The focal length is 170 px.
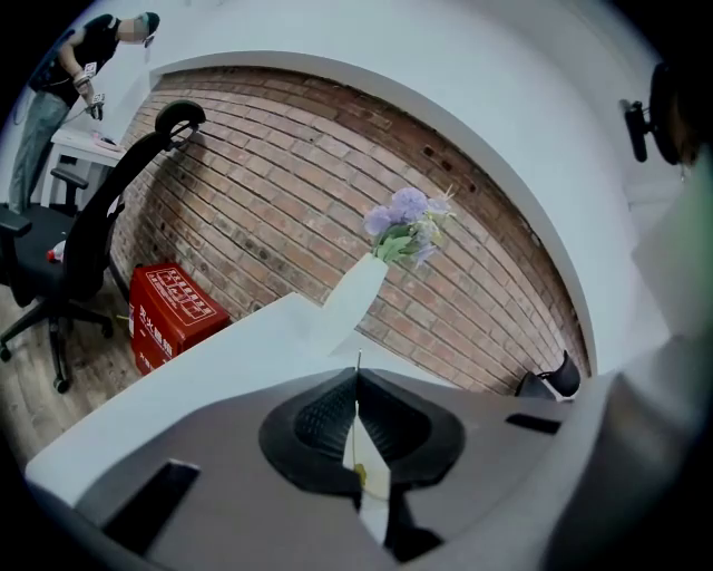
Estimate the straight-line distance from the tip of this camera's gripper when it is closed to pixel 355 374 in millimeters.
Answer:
12

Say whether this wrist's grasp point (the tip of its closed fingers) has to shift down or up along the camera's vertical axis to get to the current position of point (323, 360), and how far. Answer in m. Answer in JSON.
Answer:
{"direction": "down", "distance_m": 0.097}

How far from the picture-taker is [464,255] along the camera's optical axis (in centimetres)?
51.0

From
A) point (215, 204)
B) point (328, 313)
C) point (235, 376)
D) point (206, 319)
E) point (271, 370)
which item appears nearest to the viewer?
point (235, 376)

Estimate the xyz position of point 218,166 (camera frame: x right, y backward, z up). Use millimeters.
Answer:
(-529, -456, 453)

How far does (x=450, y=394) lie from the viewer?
66 mm

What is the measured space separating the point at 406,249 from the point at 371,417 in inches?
9.39

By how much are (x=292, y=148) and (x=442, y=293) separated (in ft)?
2.317

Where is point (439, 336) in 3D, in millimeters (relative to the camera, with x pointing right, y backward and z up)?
(296, -554, -185)

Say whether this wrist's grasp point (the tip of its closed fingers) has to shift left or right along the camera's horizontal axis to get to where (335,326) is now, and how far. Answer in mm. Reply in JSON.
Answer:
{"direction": "left", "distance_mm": 46}

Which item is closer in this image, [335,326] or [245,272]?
[335,326]

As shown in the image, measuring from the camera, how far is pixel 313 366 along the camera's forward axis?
0.281 m

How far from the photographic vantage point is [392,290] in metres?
0.525

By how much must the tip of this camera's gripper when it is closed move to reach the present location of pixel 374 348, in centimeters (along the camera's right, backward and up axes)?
(4.8, -39.8, -14.8)

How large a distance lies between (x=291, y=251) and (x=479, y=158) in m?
0.677

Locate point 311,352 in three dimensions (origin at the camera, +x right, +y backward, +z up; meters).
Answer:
(-0.089, -0.311, -0.134)

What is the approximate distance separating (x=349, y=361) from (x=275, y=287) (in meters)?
0.342

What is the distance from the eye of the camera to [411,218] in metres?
0.216

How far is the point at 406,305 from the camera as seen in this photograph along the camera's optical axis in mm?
533

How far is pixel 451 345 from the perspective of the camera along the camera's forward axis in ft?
1.841

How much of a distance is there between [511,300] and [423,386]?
0.748 meters

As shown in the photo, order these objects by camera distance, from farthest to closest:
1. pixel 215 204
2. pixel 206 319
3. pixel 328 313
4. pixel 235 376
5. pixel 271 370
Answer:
1. pixel 215 204
2. pixel 206 319
3. pixel 328 313
4. pixel 271 370
5. pixel 235 376

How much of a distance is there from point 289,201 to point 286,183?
6.3cm

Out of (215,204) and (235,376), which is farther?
(215,204)

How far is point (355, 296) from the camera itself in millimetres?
287

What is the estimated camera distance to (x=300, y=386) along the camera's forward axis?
8.1cm

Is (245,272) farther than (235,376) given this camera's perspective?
Yes
